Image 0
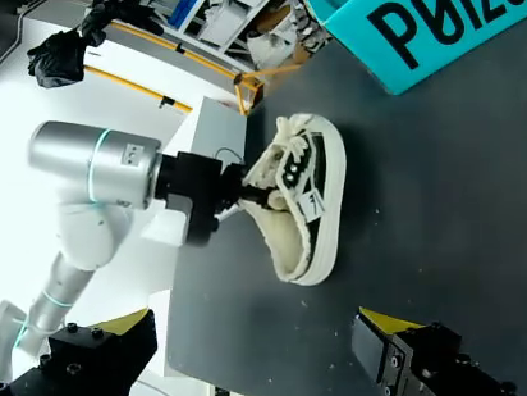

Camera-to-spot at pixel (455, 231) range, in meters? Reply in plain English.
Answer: About 0.222 meters.
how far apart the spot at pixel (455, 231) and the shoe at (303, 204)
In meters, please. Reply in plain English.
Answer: Around 0.180 meters, point to point.
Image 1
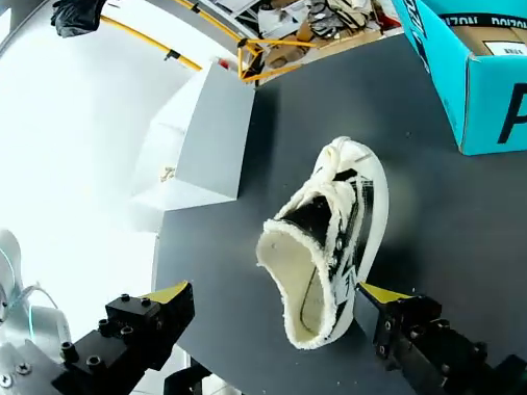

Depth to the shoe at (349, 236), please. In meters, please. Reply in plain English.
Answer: The shoe at (349, 236) sits about 0.197 meters away.
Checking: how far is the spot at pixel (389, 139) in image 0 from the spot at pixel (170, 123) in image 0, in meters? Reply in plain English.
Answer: Looks like 1.986 meters.
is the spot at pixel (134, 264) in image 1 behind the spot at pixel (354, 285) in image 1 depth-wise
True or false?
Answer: true
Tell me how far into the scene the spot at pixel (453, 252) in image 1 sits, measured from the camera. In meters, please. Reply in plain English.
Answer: That's 0.166 meters.
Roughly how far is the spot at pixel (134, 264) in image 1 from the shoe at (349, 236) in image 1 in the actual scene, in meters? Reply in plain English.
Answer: I'd say 1.524 meters.
